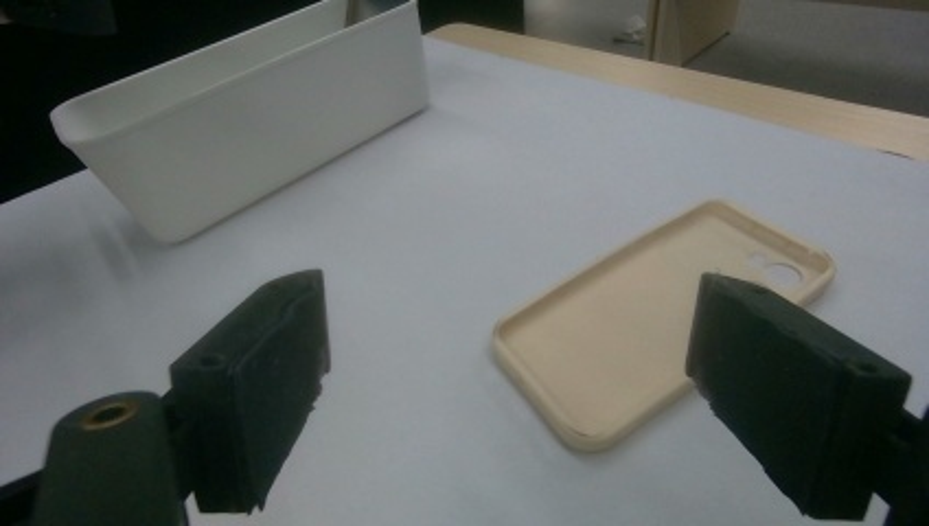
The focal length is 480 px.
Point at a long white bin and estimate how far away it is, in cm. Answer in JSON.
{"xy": [198, 134], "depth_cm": 32.3}
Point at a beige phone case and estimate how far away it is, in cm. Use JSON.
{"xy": [592, 345], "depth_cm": 23.8}
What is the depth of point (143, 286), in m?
0.330
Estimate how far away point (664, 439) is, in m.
0.201
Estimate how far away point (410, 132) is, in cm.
42.2
